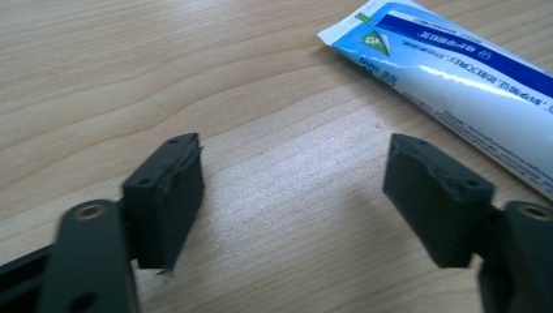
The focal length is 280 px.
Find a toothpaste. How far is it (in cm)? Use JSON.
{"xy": [457, 78], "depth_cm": 11.2}
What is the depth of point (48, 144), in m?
0.111
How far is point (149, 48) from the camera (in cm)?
13.3
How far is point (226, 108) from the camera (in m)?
0.124
